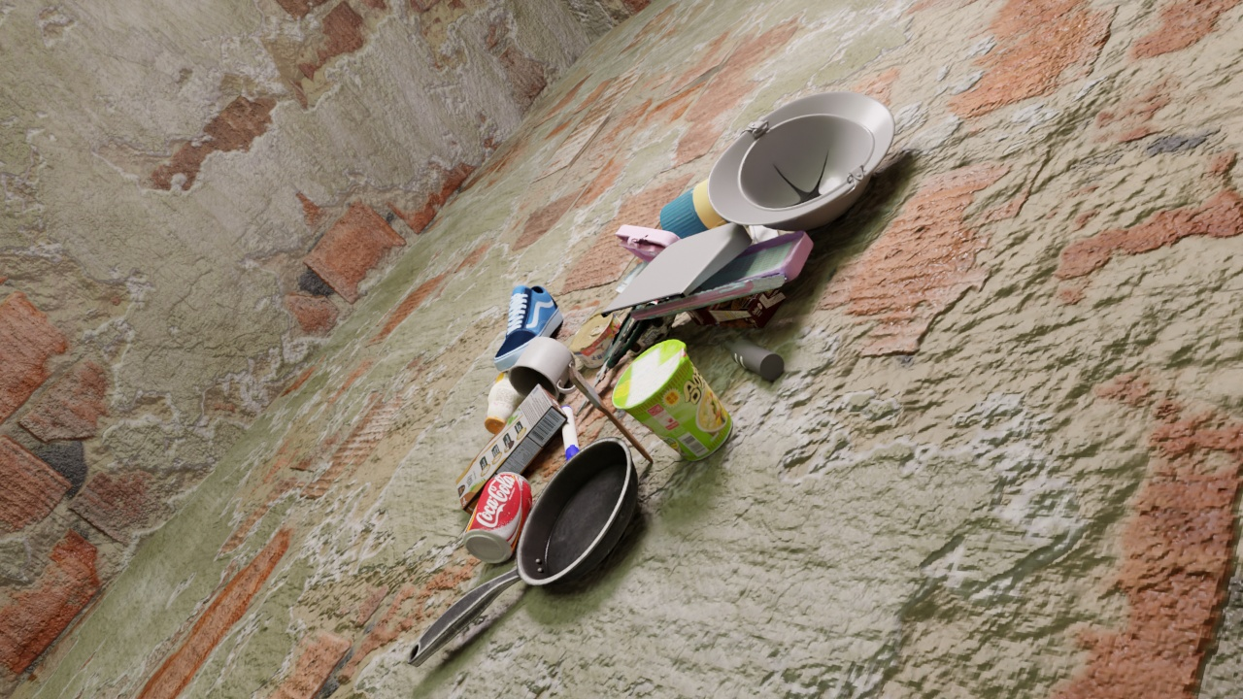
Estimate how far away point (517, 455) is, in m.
1.234
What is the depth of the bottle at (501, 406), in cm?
137.3
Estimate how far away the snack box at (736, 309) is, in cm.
113.4
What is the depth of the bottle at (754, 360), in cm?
101.9
